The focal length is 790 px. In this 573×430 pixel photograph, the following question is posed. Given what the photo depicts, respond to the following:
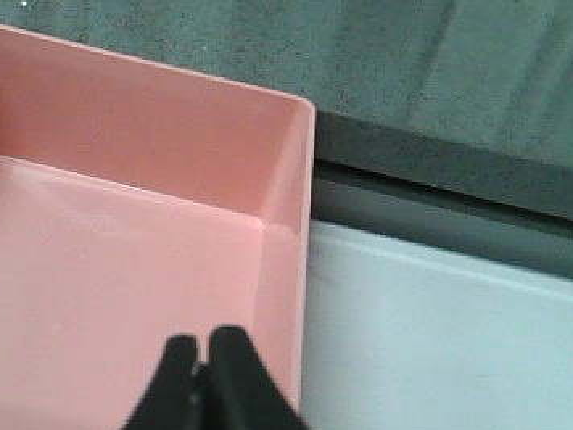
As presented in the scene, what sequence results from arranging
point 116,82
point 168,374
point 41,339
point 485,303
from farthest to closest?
point 485,303
point 116,82
point 41,339
point 168,374

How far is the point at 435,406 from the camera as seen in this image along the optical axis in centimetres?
46.9

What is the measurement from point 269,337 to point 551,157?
24.7cm

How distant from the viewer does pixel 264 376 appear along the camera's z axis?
0.100 metres

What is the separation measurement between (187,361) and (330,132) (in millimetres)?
441

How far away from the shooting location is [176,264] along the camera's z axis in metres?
0.506

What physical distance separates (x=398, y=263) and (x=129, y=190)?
0.198 metres

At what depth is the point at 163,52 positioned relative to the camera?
0.541 metres

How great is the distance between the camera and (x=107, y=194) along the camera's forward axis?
0.548 meters

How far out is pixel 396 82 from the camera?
0.579 m

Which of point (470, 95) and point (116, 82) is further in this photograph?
point (470, 95)

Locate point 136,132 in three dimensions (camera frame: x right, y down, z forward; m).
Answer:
(-0.103, -0.056, 0.533)

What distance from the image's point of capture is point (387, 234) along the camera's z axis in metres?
0.592

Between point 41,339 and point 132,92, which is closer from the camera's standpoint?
point 41,339

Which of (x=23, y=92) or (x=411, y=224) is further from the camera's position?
(x=411, y=224)

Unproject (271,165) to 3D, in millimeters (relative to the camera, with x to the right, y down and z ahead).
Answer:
(-10, -34, 540)

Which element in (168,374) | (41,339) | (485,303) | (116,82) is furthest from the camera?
(485,303)

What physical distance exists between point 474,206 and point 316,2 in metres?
0.233

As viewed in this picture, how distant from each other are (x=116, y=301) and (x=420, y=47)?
0.332 m

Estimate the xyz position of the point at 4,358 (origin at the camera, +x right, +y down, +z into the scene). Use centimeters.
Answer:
(-15.0, 7.6, 41.2)

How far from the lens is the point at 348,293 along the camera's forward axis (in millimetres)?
529

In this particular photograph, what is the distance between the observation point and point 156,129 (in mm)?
530

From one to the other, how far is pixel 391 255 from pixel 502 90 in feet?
0.503
